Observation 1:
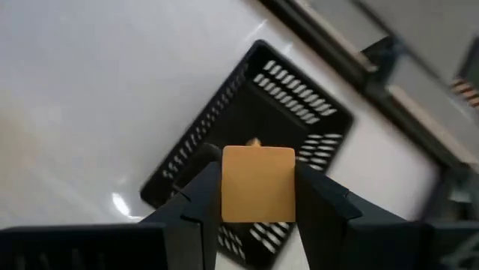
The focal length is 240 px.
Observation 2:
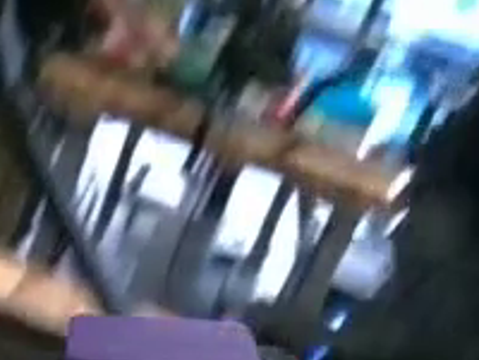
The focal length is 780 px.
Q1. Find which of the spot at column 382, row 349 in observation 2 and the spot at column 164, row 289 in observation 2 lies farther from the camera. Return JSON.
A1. {"answer": "spot at column 164, row 289 in observation 2"}

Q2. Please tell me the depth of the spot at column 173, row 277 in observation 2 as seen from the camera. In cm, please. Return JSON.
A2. {"answer_cm": 260.5}

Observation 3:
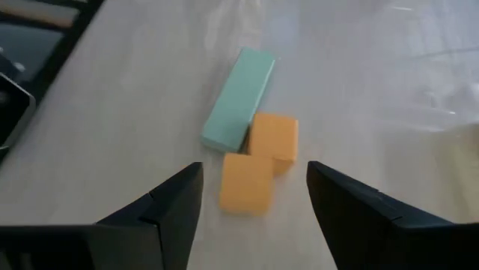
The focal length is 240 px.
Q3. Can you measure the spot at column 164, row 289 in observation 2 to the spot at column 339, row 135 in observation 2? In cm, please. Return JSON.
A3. {"answer_cm": 94.3}

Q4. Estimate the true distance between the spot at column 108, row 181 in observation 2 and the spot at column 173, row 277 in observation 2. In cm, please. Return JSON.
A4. {"answer_cm": 45.8}

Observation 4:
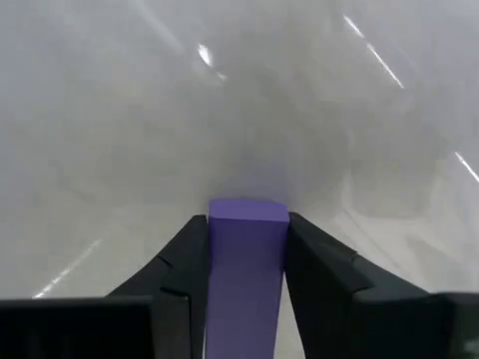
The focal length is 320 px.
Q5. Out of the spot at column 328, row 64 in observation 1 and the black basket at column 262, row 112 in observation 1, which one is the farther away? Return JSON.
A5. {"answer": "spot at column 328, row 64 in observation 1"}

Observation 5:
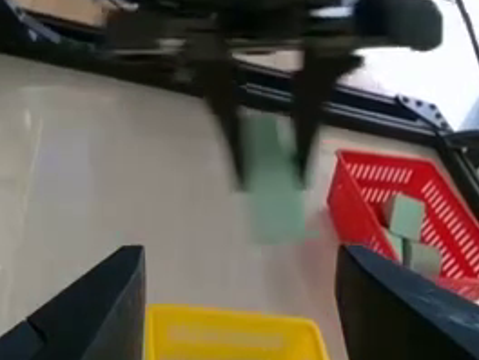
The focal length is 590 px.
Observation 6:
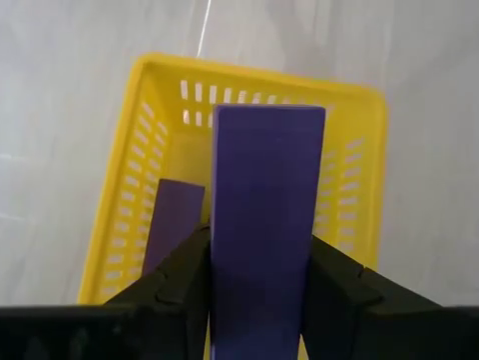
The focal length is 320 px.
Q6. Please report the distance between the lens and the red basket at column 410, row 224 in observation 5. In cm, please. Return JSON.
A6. {"answer_cm": 54.8}

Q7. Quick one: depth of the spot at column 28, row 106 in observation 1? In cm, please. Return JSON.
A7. {"answer_cm": 21.0}

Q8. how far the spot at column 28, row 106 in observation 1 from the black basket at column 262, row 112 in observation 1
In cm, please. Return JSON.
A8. {"answer_cm": 21.3}

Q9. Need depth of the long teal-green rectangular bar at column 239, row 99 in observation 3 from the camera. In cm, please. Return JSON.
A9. {"answer_cm": 17.4}

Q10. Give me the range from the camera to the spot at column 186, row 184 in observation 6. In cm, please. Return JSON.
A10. {"answer_cm": 15.2}

